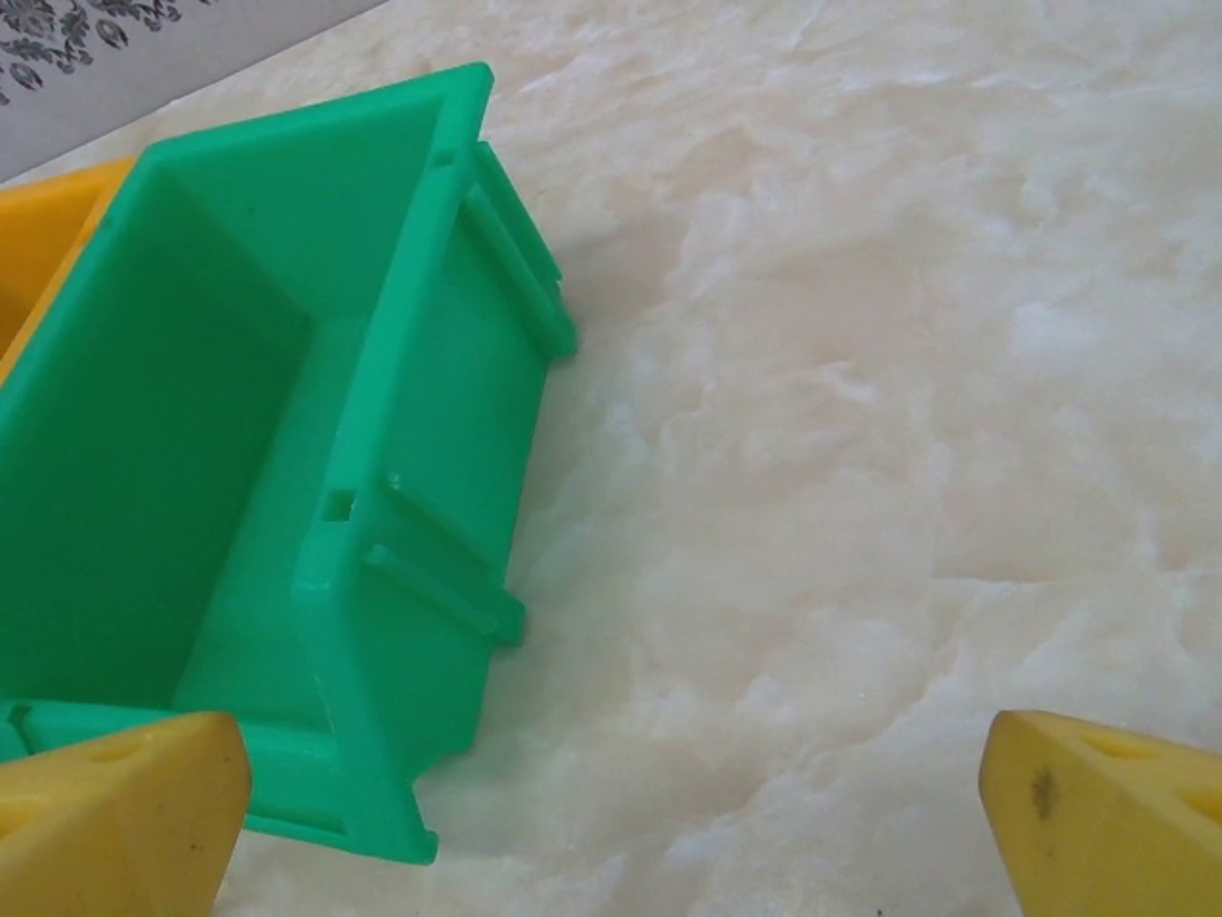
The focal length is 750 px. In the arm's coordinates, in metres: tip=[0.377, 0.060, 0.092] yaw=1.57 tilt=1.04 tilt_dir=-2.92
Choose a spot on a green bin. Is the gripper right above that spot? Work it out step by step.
Green bin: at (449, 478)
Where the gripper would land: (749, 820)
Error right in the picture ~ -0.054 m
Error up in the picture ~ 0.070 m
Picture right, in the arm's axes = (cos(yaw), sin(yaw)) = (cos(1.57), sin(1.57)) = (0.001, 1.000)
Picture up, in the arm's axes = (-sin(yaw), cos(yaw)) = (-1.000, 0.001)
Move = error right * picture right + error up * picture up = -0.054 * (0.001, 1.000) + 0.070 * (-1.000, 0.001) = (-0.070, -0.054) m
New position = tip + move = (0.377, 0.060) + (-0.070, -0.054) = (0.307, 0.006) m
Length of the move = sqrt((-0.070)**2 + (-0.054)**2) = 0.088 m
Lined up (within 0.02 m)? 0.088 >= 0.02, so no
